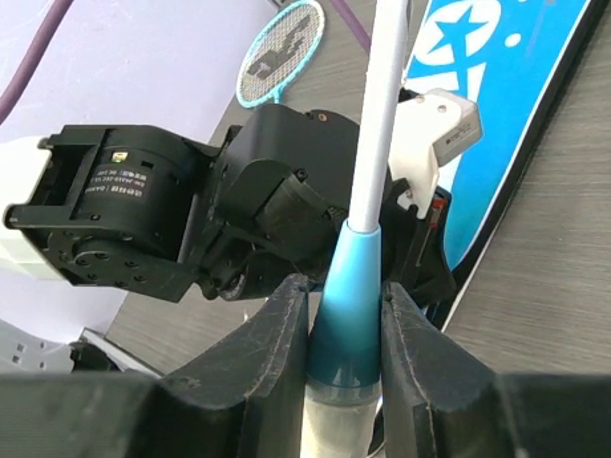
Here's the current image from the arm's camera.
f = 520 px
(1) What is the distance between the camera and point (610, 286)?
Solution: About 33.8 cm.
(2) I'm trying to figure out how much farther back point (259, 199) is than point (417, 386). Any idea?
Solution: About 15.9 cm.
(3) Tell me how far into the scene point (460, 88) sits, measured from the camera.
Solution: About 51.7 cm.
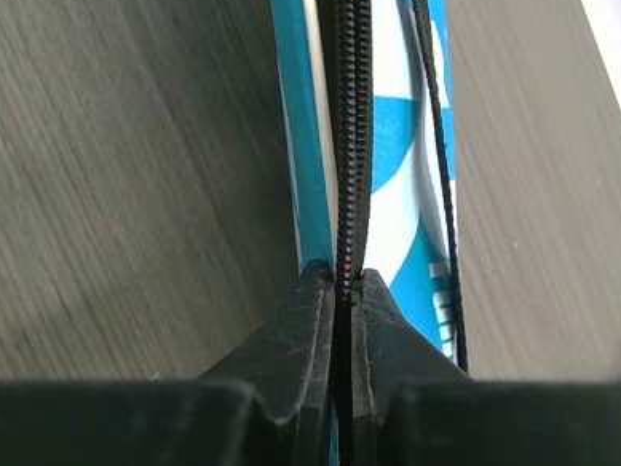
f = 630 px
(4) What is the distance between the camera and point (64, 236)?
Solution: About 22.4 cm.
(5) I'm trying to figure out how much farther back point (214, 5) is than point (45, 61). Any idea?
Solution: About 5.3 cm.
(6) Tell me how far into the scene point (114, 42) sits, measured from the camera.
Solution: About 24.8 cm.
